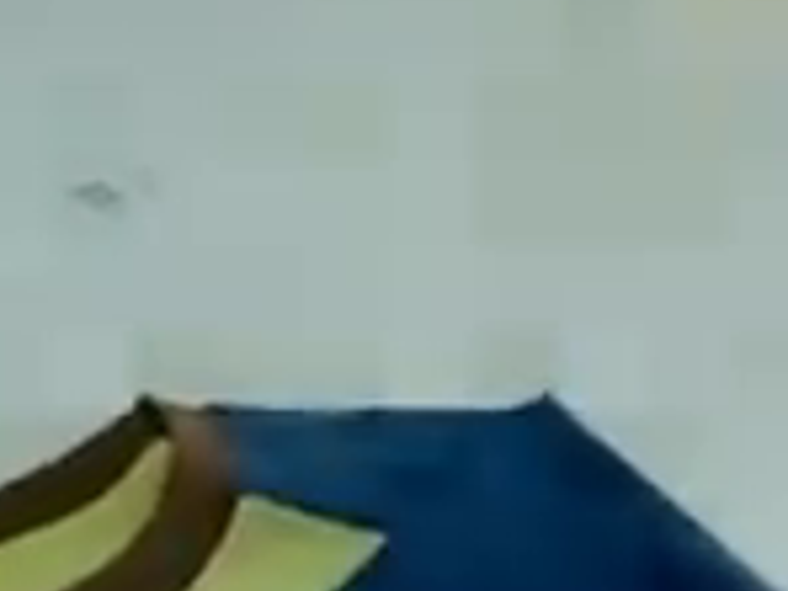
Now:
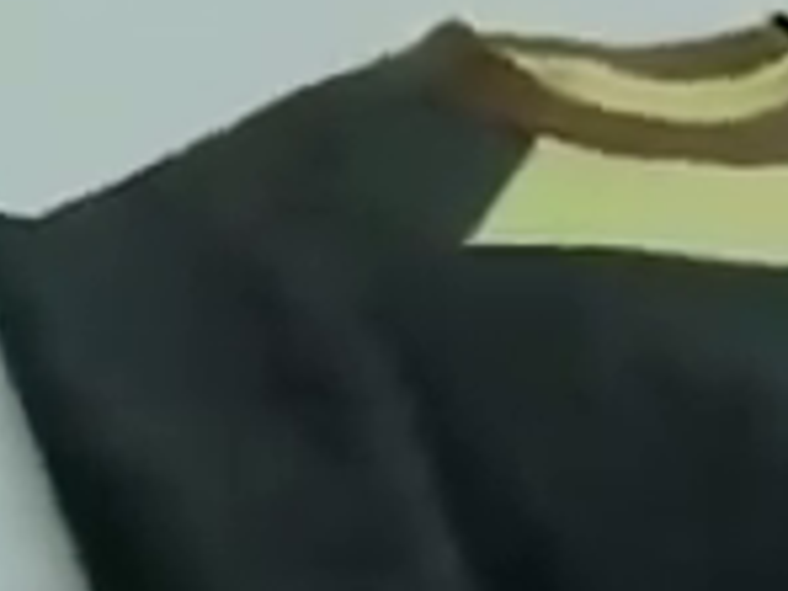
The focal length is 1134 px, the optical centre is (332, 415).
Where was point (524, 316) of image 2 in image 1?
out of view
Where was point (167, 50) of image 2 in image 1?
out of view
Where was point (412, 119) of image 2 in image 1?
out of view
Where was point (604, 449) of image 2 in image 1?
out of view
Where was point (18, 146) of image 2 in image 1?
out of view
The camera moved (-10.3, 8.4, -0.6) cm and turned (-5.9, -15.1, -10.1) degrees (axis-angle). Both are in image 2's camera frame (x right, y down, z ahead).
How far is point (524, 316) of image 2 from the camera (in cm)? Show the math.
Match in image 1: out of view, so can't triangulate
Estimated depth ≈ 20.6 cm
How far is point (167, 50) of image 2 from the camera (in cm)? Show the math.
Match in image 1: out of view, so can't triangulate
Estimated depth ≈ 27.8 cm
